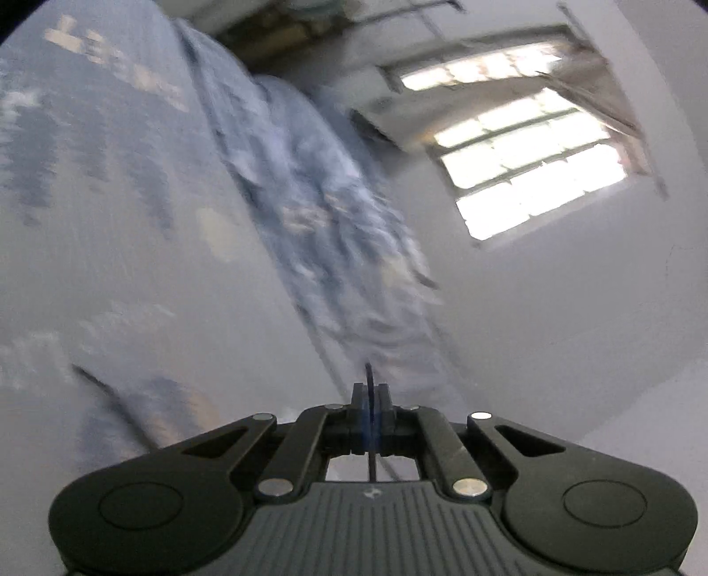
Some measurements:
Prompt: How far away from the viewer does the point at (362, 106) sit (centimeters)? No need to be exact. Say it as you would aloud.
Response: One hundred thirteen centimetres

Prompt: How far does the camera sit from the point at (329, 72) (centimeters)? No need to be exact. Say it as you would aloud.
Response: One hundred seventeen centimetres

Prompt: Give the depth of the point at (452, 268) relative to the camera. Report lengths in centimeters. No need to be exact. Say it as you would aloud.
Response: One hundred thirty-five centimetres

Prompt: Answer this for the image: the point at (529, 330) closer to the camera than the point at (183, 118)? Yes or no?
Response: No

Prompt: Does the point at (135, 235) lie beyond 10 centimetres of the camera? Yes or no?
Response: Yes

